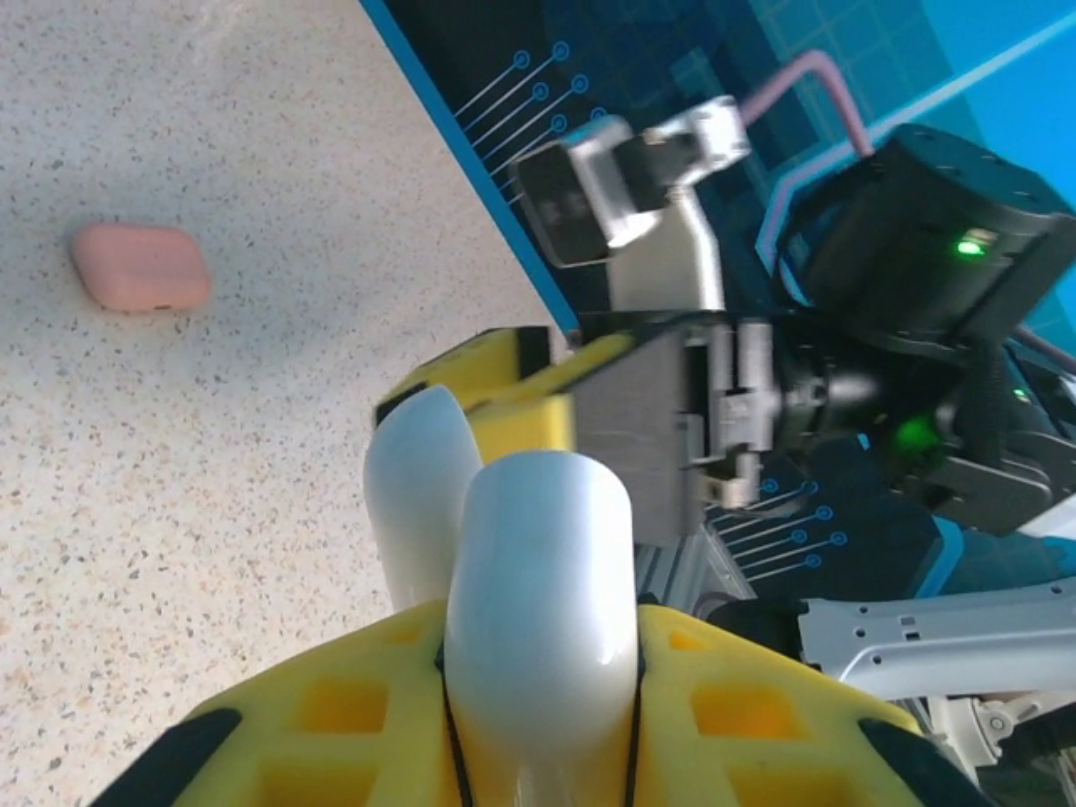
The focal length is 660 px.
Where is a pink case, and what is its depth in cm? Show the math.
Pixel: (143, 269)
Opposite edges: (141, 224), (141, 311)
Span in the image = 311 - 224 = 87 px
Real span: about 4.4 cm
Distance from the camera = focal length * real span / span in the image = 660 * 4.4 / 87 = 33.4 cm
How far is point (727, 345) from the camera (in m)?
0.19
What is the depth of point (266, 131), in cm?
45.4
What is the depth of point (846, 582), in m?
0.75
